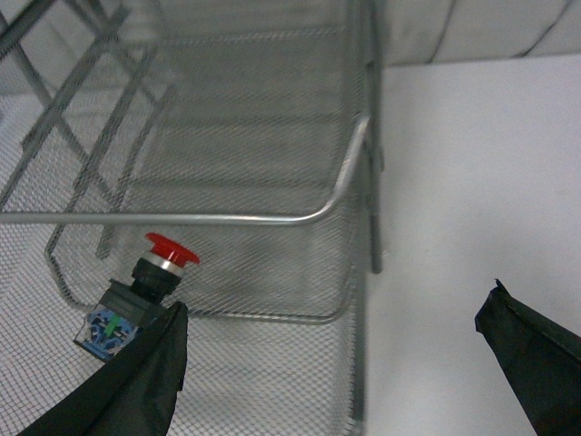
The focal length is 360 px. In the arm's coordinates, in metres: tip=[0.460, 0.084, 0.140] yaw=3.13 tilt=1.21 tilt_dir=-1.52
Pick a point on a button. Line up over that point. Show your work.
Button: pixel (136, 292)
Spot straight below the gripper: below the image
Error right in the image ≈ -0.128 m
Error up in the image ≈ 0.069 m
Image right, in the arm's axes = (cos(yaw), sin(yaw)) = (cos(3.13), sin(3.13)) = (-1.000, 0.012)
Image up, in the arm's axes = (-sin(yaw), cos(yaw)) = (-0.012, -1.000)
Move = error right * image right + error up * image up = -0.128 * (-1.000, 0.012) + 0.069 * (-0.012, -1.000) = (0.127, -0.071) m
New position = tip + move = (0.460, 0.084) + (0.127, -0.071) = (0.587, 0.013) m
Distance to move = sqrt(0.127^2 + (-0.071)^2) = 0.145 m
Lined up already (within 0.02 m)? 0.145 >= 0.02, so no
